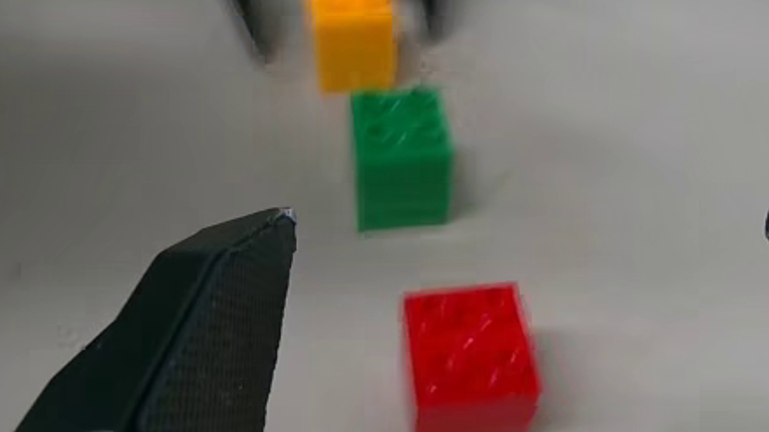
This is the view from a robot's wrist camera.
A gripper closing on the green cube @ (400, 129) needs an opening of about 3 cm.
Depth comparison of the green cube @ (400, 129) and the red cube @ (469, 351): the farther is the green cube.
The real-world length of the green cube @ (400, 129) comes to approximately 4 cm.
